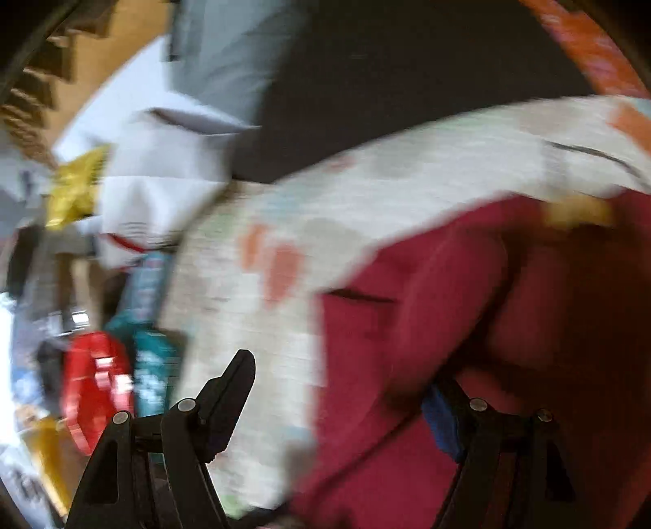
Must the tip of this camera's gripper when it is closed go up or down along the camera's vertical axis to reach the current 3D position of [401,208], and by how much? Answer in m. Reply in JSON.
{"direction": "up", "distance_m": 0.106}

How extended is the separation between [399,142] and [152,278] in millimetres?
610

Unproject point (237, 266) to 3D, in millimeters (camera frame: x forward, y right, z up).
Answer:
(408, -153, 37)

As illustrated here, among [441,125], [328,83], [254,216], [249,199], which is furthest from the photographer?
[249,199]

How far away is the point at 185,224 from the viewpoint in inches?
20.68

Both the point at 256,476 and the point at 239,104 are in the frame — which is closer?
the point at 256,476

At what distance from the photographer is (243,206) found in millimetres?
496

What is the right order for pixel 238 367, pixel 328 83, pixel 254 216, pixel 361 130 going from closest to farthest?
1. pixel 238 367
2. pixel 328 83
3. pixel 361 130
4. pixel 254 216

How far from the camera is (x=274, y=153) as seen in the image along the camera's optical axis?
0.391 metres

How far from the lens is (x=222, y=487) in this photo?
265 millimetres

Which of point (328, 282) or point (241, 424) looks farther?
point (241, 424)

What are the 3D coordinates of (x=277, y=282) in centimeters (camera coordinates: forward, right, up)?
(31.0, -6.3, 0.7)

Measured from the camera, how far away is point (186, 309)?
1.668 feet

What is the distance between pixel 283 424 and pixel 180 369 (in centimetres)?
36.2

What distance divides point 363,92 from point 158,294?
0.613 metres

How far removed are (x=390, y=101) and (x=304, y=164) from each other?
7.73 inches

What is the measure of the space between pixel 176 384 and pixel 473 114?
68.7cm

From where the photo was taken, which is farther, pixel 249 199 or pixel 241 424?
pixel 249 199

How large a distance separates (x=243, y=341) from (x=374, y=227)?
9.19 inches

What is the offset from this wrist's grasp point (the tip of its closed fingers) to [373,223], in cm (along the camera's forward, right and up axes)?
(9.3, 4.1, 9.6)

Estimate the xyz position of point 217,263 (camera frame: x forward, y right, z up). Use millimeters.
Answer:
(478, -223, 50)

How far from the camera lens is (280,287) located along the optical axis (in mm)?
301

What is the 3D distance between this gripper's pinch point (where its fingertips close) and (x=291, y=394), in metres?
0.142

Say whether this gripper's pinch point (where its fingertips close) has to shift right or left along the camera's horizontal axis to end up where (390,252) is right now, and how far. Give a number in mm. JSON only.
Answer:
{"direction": "right", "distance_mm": 43}

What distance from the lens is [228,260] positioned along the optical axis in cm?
44.1

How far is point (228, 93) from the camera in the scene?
0.288 meters

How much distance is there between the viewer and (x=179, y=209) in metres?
0.480
